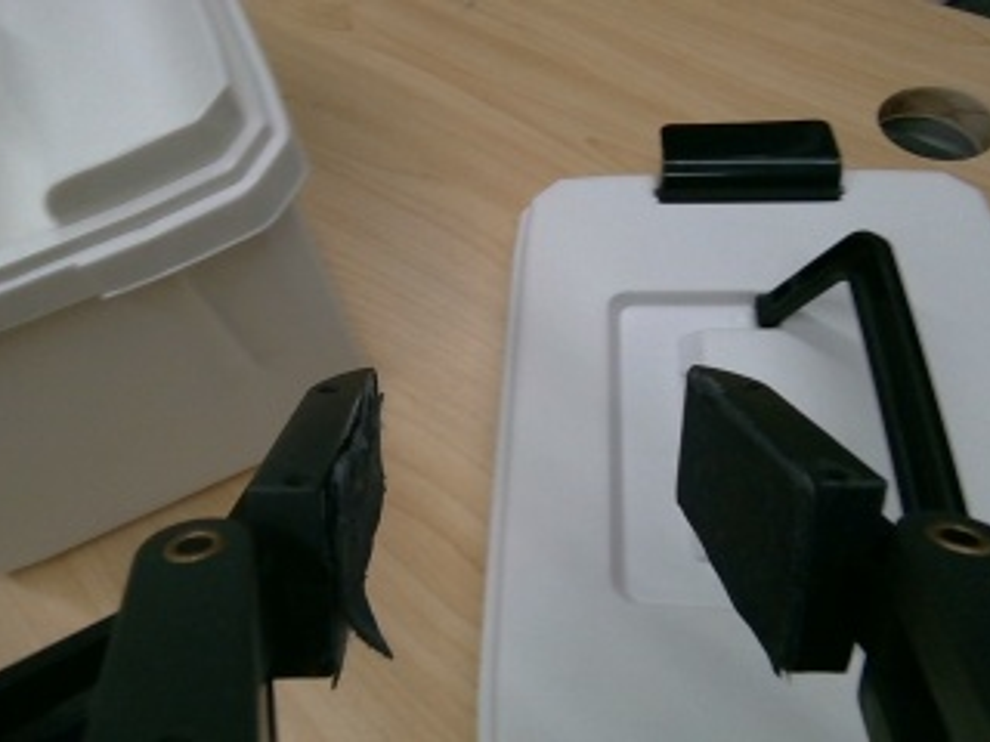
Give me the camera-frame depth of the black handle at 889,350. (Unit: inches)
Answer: 6.3 inches
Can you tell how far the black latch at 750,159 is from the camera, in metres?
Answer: 0.260 metres
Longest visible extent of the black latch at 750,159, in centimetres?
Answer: 6.5 centimetres
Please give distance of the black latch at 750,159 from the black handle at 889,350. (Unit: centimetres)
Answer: 12.7 centimetres
